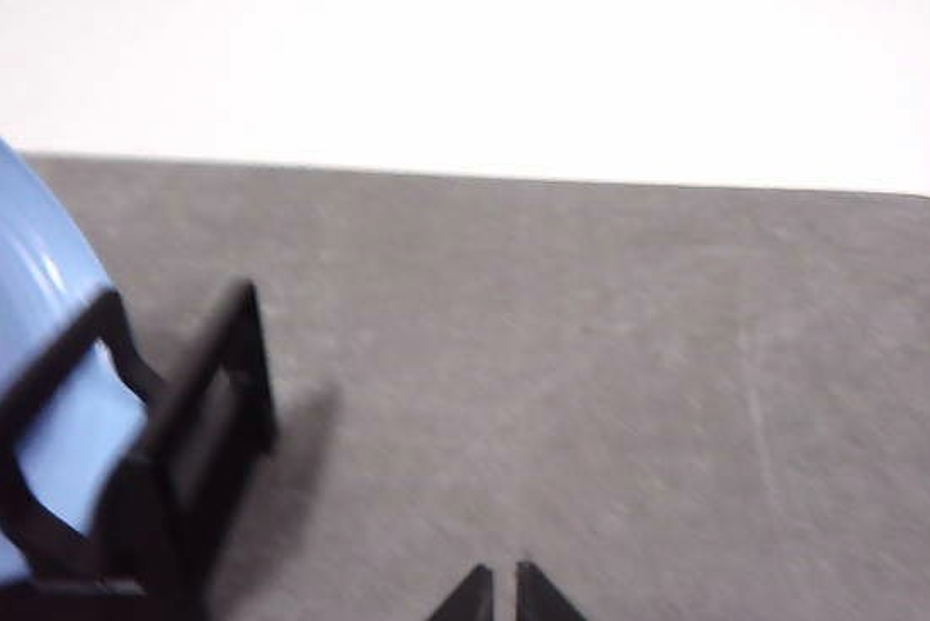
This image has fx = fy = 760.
Query: If the gripper moves 30 centimeters in the direction it points, is it still short of the blue plate at (12,325), or not? Write 1 for yes and 0 for no.
Result: 0
Query: Relative to my gripper, is the blue plate at (12,325) on the left or the right?
Result: left
